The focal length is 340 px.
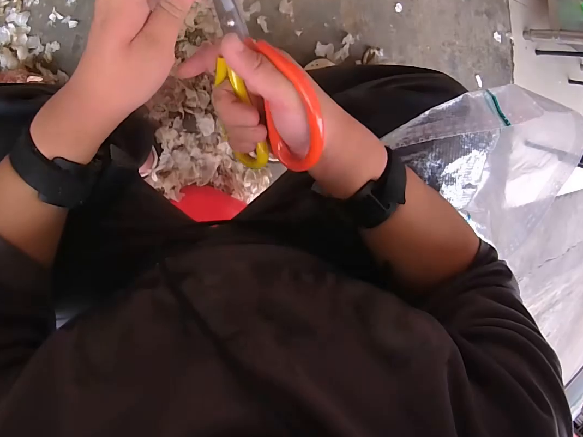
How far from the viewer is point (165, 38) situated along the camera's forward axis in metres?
0.17

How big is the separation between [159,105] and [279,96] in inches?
21.25

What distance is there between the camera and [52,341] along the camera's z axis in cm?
15.9

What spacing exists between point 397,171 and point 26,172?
0.29 metres

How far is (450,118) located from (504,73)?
0.95 meters

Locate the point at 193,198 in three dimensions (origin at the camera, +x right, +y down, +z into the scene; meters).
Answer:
(-0.208, -0.042, 0.694)

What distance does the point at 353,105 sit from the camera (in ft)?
1.18

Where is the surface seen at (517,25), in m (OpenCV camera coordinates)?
(0.856, -0.673, 0.869)

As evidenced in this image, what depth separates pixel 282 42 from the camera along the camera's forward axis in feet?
2.27

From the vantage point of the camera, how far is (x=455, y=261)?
11.73 inches

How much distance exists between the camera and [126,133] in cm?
51.0

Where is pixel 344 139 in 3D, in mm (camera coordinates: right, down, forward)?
(42, -60, 252)

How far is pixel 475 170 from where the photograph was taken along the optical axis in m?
0.34

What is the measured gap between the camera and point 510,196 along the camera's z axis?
1.248ft

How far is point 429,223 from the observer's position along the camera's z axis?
292 mm

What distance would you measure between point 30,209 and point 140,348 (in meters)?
0.13
